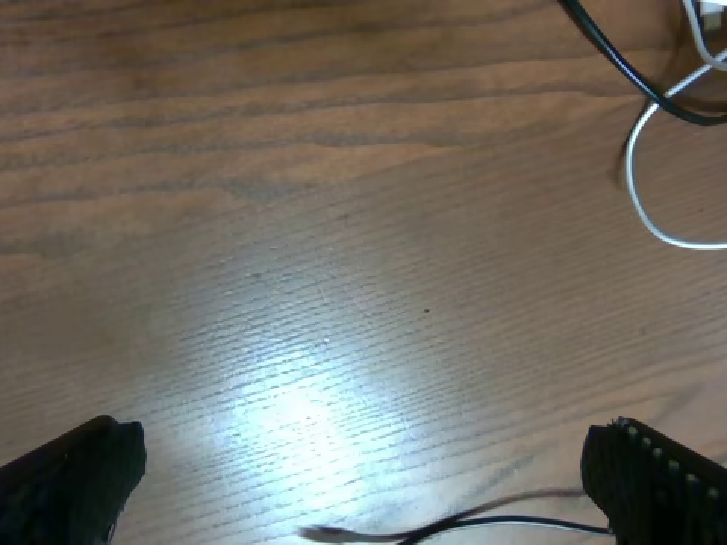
**Question:** Does the surface at 283,415 lie farther from the camera than the surface at 517,477?
[a] No
[b] Yes
**Answer:** a

**Question:** What's the depth to the surface at 692,409?
[a] 12.1 in
[b] 8.3 in
**Answer:** a

**Question:** From where this photo was taken, how far away is the surface at 208,507?
[a] 3.1 in
[b] 17.0 in
[c] 9.7 in
[d] 5.5 in
**Answer:** c

**Question:** Tell me how far into the scene the surface at 515,450 sits, measured from the camera.
[a] 18.9 in
[b] 6.5 in
[c] 32.3 in
[d] 11.1 in
**Answer:** d

**Question:** Taking 7.1 in as the threshold, is the surface at 676,438 beyond it from the camera?
[a] No
[b] Yes
**Answer:** b

**Question:** Estimate depth: the surface at 408,74.
[a] 24.6 in
[b] 8.6 in
[c] 14.5 in
**Answer:** b

